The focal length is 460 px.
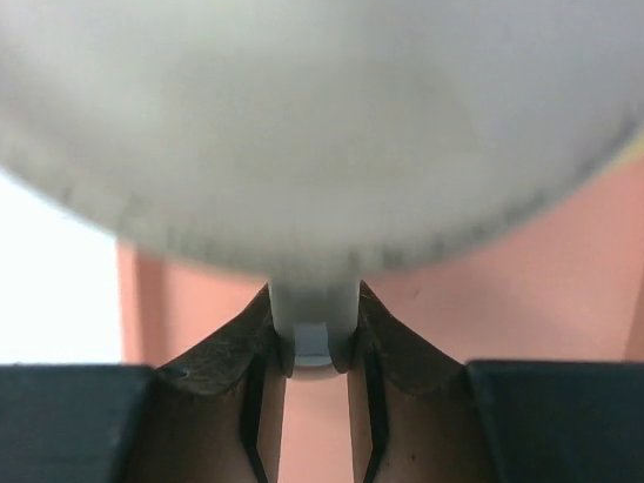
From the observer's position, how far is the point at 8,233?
0.194m

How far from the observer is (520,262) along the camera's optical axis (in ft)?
0.656

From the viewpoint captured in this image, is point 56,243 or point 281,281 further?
point 56,243

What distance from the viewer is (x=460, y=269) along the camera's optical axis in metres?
0.199

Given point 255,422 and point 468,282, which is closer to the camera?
point 255,422

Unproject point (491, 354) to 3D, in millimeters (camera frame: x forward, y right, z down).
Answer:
(212, 78, 52)

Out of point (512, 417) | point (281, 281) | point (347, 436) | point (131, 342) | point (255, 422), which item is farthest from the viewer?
point (347, 436)

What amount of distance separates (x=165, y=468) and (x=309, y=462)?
19.5 cm

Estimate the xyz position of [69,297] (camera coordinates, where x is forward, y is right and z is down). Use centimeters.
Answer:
(20.4, -11.1, 2.5)

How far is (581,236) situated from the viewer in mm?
198

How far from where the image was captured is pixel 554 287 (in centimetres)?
20.5

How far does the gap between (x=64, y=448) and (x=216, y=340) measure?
0.063 metres

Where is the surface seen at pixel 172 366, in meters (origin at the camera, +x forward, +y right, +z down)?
(0.079, -0.025, 0.021)

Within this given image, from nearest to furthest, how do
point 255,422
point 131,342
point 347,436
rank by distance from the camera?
point 255,422, point 131,342, point 347,436

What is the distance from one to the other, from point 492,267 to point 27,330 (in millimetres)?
208

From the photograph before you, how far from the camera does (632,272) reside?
0.674 ft

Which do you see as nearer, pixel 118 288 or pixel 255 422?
pixel 255 422

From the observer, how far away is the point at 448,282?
0.200 meters

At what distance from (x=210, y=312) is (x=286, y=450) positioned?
0.079 metres

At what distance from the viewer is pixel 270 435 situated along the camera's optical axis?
10.9 centimetres

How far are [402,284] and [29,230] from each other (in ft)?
0.523

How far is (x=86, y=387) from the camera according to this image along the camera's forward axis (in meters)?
0.033
